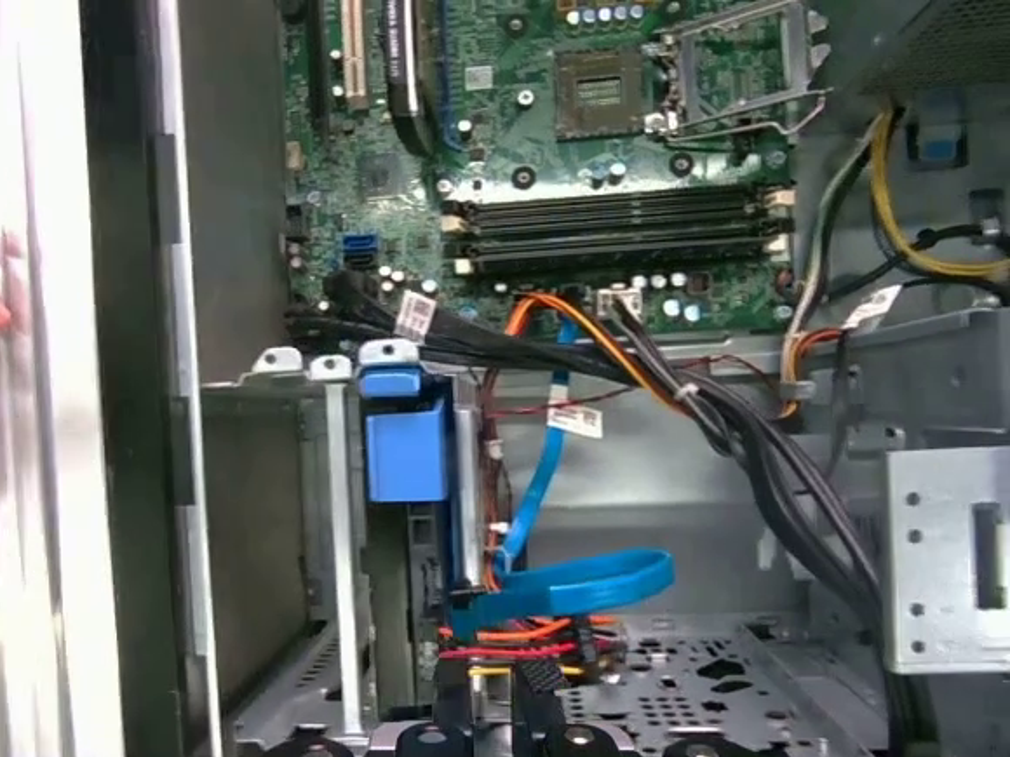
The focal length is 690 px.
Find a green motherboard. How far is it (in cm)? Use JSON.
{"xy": [547, 160], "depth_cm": 33.8}
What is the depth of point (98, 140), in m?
0.196
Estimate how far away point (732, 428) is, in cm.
27.3
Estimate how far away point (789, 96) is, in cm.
30.2
